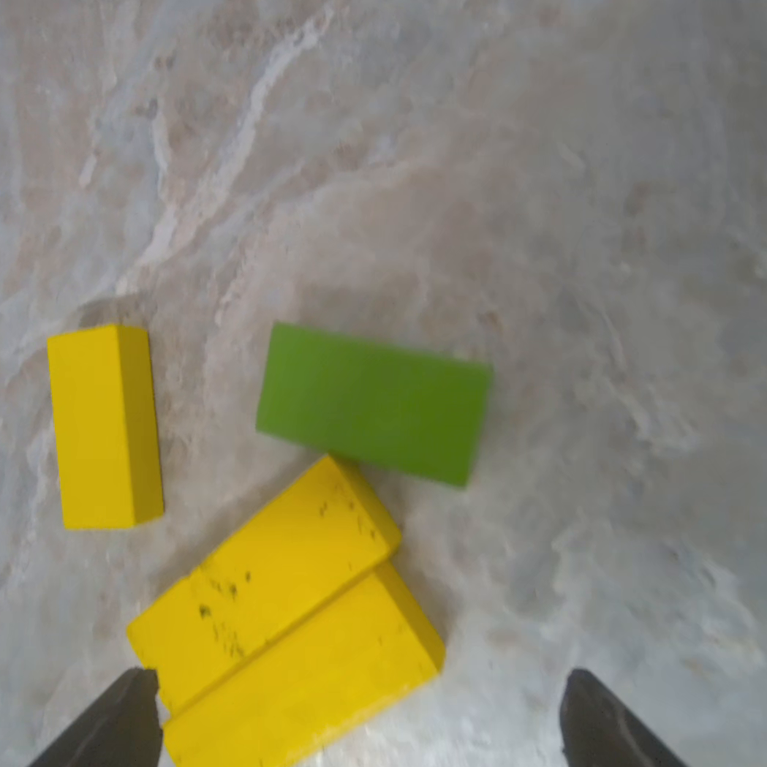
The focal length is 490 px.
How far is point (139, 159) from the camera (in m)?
0.171
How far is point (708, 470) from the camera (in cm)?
11.9
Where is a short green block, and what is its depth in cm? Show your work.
Pixel: (387, 406)
Opposite edges: (263, 382), (480, 427)
Size in the image = √((480 - 263)² + (427 - 382)²) = 222 px
True size ≈ 6.1 cm
Depth = focal length × true size / size in the image = 490 × 6.1 / 222 = 13.5 cm
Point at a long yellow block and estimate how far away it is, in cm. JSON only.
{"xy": [363, 652], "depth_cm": 13.5}
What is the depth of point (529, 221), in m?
0.130
